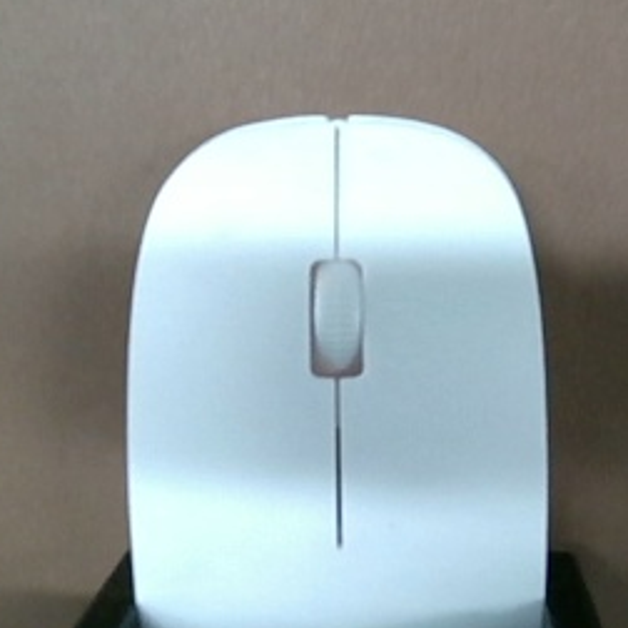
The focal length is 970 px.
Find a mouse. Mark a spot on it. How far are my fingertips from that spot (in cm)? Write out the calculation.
Where the fingertips would meet: pixel (348, 600), depth ≈ 16.4 cm
Mouse: pixel (342, 499), depth ≈ 13.4 cm
Forward = object depth - fingertip depth = 13.4 - 16.4 = -3.0 cm
Right of the fingertips ≈ 0.1 cm
Down from the fingertips ≈ -2.6 cm
Straight-line distance = sqrt(forward^2 + right^2 + down^2) = sqrt((-3.0)^2 + 0.1^2 + (-2.6)^2) = 4.0 cm
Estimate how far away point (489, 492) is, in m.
0.135
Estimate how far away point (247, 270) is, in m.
0.134
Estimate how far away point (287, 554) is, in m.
0.134
